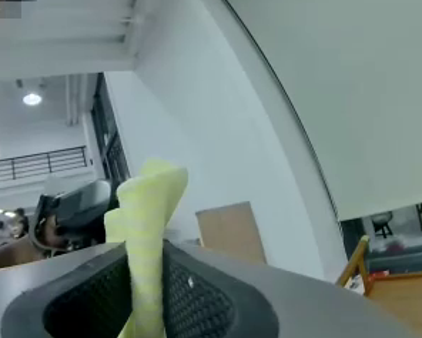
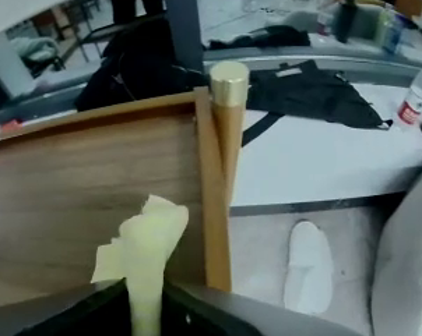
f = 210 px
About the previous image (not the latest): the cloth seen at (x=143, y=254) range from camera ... 9 centimeters
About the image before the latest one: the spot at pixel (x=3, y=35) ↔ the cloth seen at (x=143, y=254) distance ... 231 centimeters
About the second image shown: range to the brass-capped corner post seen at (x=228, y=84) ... 13 centimeters
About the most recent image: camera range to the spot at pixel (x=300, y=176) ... 68 centimeters
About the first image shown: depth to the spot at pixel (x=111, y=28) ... 173 centimeters
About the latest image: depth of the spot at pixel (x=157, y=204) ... 12 centimeters
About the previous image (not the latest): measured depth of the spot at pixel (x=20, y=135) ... 487 centimeters
